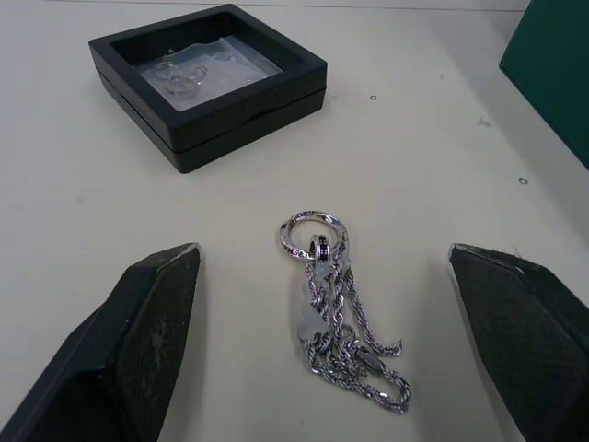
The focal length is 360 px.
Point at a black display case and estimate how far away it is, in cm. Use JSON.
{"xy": [195, 135], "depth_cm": 12.1}
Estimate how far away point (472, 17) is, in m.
0.226
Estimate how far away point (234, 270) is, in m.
0.104
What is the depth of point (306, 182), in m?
0.127
